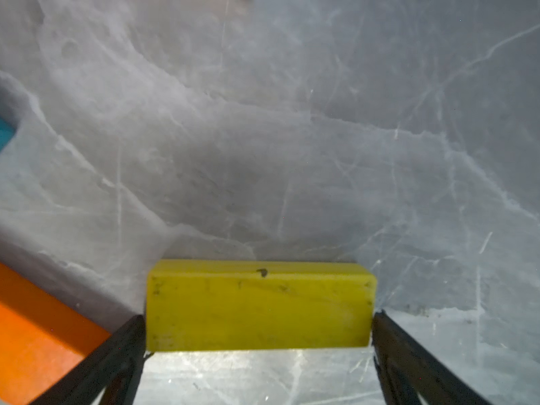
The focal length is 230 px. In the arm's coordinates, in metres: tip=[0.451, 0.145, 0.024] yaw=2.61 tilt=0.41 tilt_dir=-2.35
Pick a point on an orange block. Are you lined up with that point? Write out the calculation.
Orange block: at (16, 339)
Where the gripper would land: (261, 327)
Offset right in the picture ≈ -0.092 m
Offset up in the picture ≈ 0.002 m
Picture right, in the arm's axes = (cos(yaw), sin(yaw)) = (cos(2.61), sin(2.61)) = (-0.862, 0.507)
Picture up, in the arm's axes = (-sin(yaw), cos(yaw)) = (-0.507, -0.862)
Move = offset right · picture right + offset up · picture up = -0.092 · (-0.862, 0.507) + 0.002 · (-0.507, -0.862) = (0.078, -0.048) m
New position = tip + move = (0.451, 0.145) + (0.078, -0.048) = (0.529, 0.097) m
Length of the move = √(0.078² + (-0.048)²) = 0.092 m
Lined up (within 0.02 m)? 0.092 ≥ 0.02, so no
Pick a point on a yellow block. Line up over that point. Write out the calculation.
Yellow block: at (218, 305)
Where the gripper would land: (261, 327)
Offset right in the picture ≈ -0.018 m
Offset up in the picture ≈ 0.014 m
Picture right, in the arm's axes = (cos(yaw), sin(yaw)) = (cos(2.61), sin(2.61)) = (-0.862, 0.507)
Picture up, in the arm's axes = (-sin(yaw), cos(yaw)) = (-0.507, -0.862)
Move = offset right · picture right + offset up · picture up = -0.018 · (-0.862, 0.507) + 0.014 · (-0.507, -0.862) = (0.008, -0.021) m
New position = tip + move = (0.451, 0.145) + (0.008, -0.021) = (0.459, 0.124) m
Length of the move = √(0.008² + (-0.021)²) = 0.022 m
Lined up already (within 0.02 m)? 0.022 ≥ 0.02, so no
